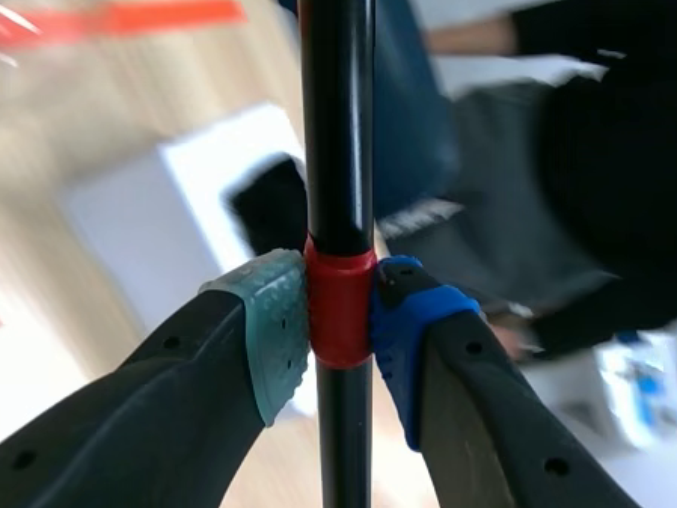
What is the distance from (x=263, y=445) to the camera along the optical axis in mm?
399

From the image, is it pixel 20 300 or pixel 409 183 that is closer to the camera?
pixel 20 300

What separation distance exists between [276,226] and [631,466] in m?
2.263

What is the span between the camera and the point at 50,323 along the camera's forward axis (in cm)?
29.8

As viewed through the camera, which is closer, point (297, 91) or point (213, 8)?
point (213, 8)

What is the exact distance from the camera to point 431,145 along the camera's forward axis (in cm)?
67.0

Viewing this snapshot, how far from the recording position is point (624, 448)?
2.146 m

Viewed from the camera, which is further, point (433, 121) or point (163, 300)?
point (433, 121)

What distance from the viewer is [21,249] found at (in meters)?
0.295

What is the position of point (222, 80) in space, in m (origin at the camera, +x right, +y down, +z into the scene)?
(-0.088, -0.133, 0.464)

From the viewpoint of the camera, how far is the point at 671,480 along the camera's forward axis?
2.024 metres

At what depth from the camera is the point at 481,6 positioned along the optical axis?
140.4cm

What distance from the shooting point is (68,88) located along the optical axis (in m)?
0.342

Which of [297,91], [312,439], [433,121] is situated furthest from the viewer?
[433,121]

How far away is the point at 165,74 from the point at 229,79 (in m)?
0.071

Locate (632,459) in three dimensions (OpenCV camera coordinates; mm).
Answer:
(1112, 778, 2117)

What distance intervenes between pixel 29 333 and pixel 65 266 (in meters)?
0.040

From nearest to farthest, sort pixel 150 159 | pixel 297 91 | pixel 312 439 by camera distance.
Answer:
1. pixel 150 159
2. pixel 312 439
3. pixel 297 91

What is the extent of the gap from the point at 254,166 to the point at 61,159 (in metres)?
0.100

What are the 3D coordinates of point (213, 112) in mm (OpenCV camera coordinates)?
(-91, -104, 445)

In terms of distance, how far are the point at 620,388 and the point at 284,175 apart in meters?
2.059

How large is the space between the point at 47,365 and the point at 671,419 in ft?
7.716

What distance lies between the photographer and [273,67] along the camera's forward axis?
532 mm
